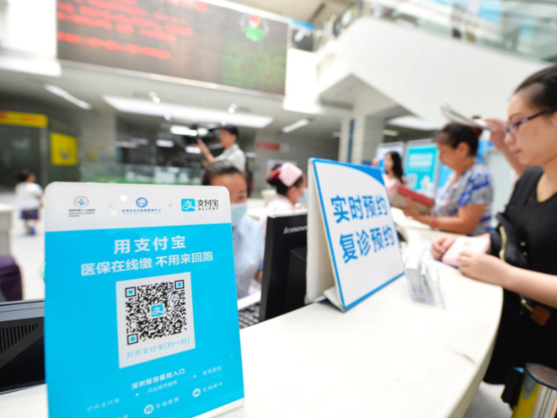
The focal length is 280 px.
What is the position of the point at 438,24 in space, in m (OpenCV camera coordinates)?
(2.55, -2.91, 4.11)

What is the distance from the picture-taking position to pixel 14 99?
30.4 ft

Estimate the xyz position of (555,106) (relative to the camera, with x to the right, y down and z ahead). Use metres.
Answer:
(0.83, -0.31, 0.73)

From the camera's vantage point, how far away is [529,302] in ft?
2.47

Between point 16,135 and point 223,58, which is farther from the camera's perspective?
point 16,135

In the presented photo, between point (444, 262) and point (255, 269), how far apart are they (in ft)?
3.15

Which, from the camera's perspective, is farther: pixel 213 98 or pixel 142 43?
pixel 213 98

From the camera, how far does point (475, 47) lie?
11.4ft

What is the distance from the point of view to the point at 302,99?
22.7 ft

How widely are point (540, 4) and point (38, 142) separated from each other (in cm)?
1242

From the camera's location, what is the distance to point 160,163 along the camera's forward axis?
11.7 m

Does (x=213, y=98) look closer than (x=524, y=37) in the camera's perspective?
No

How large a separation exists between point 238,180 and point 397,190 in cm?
102

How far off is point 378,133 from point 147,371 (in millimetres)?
7791

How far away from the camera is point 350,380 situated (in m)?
0.44

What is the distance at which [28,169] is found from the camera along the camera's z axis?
9.46 metres

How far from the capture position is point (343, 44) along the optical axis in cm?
592

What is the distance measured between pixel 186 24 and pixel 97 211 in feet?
17.6

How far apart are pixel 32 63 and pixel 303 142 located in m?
8.72

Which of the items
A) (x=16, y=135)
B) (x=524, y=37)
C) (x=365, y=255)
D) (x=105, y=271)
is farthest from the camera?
(x=16, y=135)

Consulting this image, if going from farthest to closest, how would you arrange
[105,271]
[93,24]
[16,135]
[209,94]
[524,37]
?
[16,135] → [209,94] → [93,24] → [524,37] → [105,271]

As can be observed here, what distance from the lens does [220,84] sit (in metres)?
5.10

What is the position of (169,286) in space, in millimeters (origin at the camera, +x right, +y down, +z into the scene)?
(-143, 106, 400)
